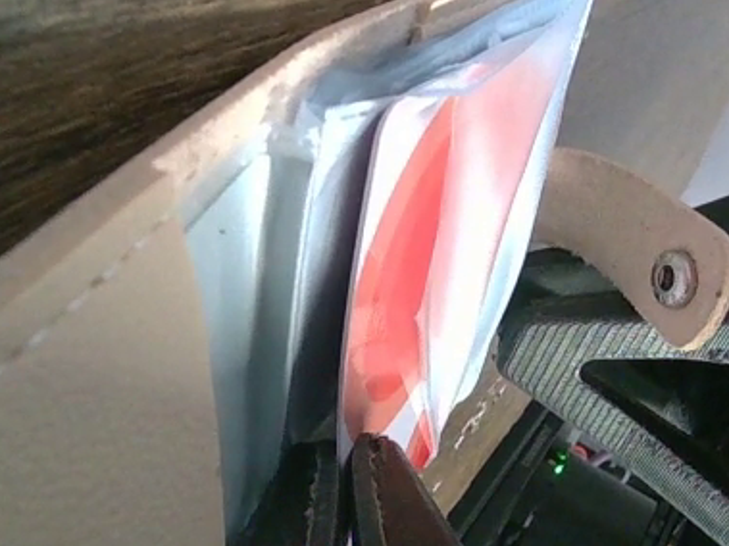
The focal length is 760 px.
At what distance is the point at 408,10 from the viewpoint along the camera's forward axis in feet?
0.250

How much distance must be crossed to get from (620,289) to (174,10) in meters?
0.109

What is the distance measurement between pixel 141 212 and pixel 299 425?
1.61 inches

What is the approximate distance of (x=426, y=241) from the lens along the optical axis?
9.8cm

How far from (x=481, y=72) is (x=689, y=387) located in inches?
4.26

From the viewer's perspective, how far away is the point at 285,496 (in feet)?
0.251

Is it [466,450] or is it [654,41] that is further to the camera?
[466,450]

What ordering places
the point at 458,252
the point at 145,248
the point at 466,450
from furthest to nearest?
the point at 466,450 → the point at 458,252 → the point at 145,248

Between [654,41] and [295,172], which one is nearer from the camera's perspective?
[295,172]

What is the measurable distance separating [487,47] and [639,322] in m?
0.066

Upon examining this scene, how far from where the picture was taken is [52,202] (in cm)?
5.1

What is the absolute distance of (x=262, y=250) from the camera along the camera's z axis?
73 mm

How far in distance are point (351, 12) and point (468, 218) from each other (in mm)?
44

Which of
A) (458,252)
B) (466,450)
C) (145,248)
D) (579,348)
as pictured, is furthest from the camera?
(466,450)

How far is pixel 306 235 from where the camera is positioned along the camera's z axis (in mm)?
73

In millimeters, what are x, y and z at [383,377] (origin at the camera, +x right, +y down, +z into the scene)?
(2, 14, 103)

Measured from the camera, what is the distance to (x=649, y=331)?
5.42 inches

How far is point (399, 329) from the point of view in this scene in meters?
0.102

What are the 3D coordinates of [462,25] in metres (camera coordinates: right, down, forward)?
(0.012, -0.030, 0.089)

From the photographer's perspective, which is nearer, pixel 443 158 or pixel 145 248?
pixel 145 248

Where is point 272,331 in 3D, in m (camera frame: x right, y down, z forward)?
(-0.010, 0.006, 0.078)

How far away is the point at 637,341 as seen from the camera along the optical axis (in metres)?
0.139

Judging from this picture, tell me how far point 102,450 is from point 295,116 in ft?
0.110
